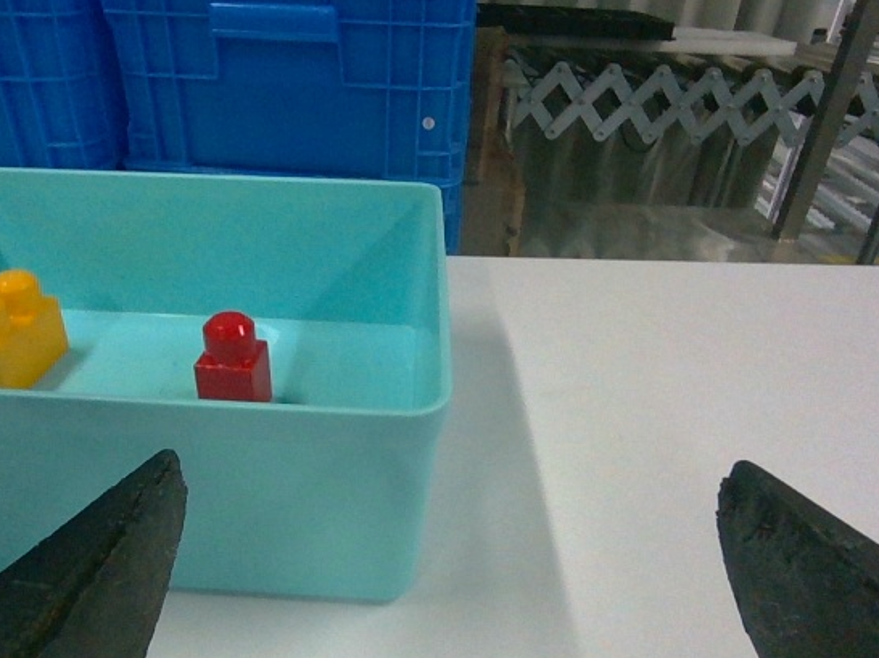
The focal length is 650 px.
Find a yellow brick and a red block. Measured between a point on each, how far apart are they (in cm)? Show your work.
Yellow brick: pixel (7, 330), depth: about 34.1 cm
Red block: pixel (232, 357), depth: about 32.2 cm
Difference across the image: about 12.6 cm
Depth difference = 34.1 - 32.2 = 1.9 cm
Straight-line distance = sqrt(difference across the image^2 + depth difference^2) = sqrt(12.6^2 + 1.9^2) = 12.7 cm
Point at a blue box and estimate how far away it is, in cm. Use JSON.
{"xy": [350, 488], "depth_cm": 21.5}
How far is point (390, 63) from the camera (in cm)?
53.1
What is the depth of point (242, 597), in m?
0.260
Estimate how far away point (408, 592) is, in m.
0.264
